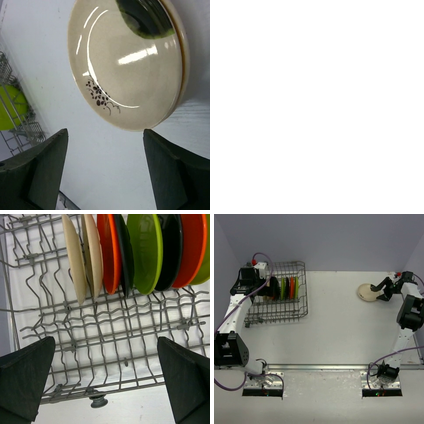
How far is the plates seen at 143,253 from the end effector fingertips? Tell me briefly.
Something like 175 mm.
